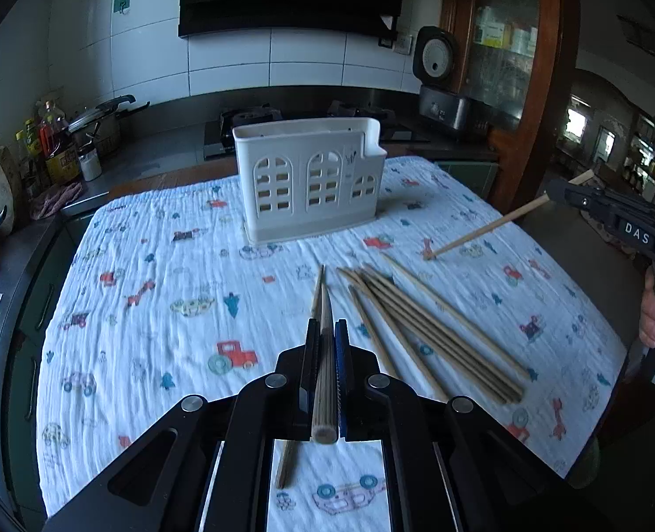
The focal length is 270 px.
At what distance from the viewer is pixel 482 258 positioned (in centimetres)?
35.5

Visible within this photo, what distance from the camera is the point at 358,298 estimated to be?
28.9cm

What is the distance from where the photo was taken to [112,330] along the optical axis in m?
0.226

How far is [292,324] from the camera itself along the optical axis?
26.3cm

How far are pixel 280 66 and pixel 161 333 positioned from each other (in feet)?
3.595

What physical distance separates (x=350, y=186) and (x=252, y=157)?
0.135 m

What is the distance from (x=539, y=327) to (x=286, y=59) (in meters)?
1.187

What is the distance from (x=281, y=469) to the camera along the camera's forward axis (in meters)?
0.160

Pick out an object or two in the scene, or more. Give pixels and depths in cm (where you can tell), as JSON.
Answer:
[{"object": "white utensil caddy", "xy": [308, 186], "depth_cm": 31.7}, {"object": "wooden chopstick", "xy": [325, 362]}]

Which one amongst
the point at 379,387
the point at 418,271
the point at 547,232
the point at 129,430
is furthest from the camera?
the point at 547,232

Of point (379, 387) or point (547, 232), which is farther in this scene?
point (547, 232)

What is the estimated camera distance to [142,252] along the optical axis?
325 mm

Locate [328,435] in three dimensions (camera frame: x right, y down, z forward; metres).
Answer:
(0.000, 0.046, 0.063)

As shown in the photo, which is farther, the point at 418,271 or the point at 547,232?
the point at 547,232

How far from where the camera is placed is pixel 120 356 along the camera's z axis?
0.207m

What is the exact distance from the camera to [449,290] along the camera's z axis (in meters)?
0.305

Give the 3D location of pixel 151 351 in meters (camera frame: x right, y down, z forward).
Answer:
(-0.176, 0.087, 0.220)

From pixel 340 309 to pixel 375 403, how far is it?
0.211 m
